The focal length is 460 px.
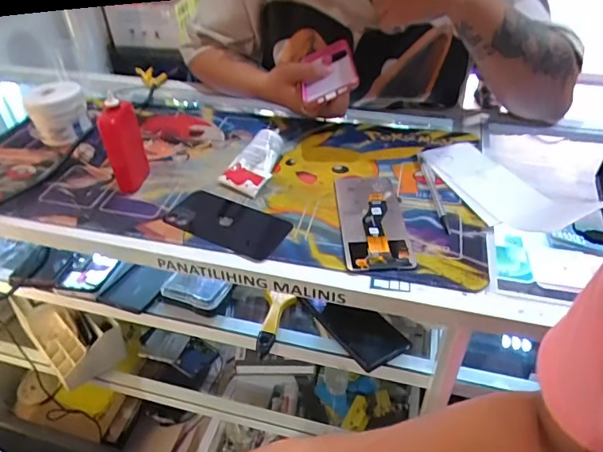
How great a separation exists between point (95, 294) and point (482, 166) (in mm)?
570

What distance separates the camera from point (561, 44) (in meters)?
0.610

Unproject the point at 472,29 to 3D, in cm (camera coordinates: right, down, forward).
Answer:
(20.0, -22.9, 54.1)

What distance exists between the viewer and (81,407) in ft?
3.296

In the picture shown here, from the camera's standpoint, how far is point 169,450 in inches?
41.02

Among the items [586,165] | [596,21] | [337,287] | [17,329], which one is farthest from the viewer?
[17,329]

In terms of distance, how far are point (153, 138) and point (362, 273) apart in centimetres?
35.5

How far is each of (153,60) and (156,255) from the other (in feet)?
1.983

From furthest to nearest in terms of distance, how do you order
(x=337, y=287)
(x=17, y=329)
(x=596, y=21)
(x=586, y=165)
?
1. (x=17, y=329)
2. (x=596, y=21)
3. (x=586, y=165)
4. (x=337, y=287)

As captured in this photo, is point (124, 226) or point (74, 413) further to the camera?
point (74, 413)

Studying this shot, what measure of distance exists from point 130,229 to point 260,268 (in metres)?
0.156

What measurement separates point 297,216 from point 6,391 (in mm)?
883

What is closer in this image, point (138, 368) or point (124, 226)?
point (124, 226)

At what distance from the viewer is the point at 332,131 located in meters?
0.650

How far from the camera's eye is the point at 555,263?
0.695m

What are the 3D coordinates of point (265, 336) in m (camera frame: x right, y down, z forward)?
(-0.048, 0.145, 0.610)

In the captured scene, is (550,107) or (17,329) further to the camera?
(17,329)

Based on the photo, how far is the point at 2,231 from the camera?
538 millimetres

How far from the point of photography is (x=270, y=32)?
2.134 feet

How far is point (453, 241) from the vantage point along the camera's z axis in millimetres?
486

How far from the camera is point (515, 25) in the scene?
54.7cm

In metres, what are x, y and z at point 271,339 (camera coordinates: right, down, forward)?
(-0.039, 0.149, 0.607)

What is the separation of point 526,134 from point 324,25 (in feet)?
1.063
